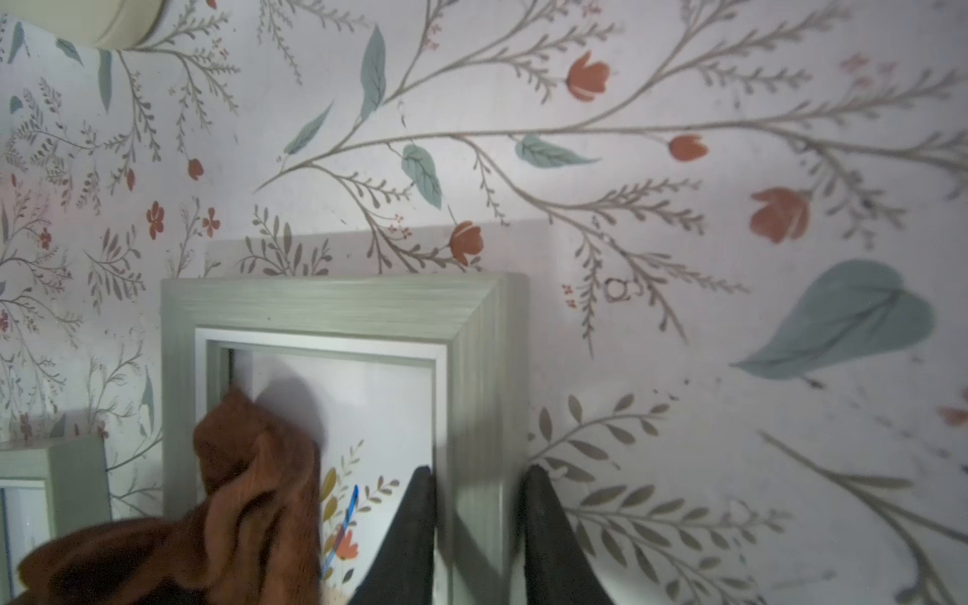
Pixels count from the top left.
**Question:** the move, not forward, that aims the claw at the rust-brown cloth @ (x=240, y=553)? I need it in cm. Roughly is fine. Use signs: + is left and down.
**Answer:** (8, 4)

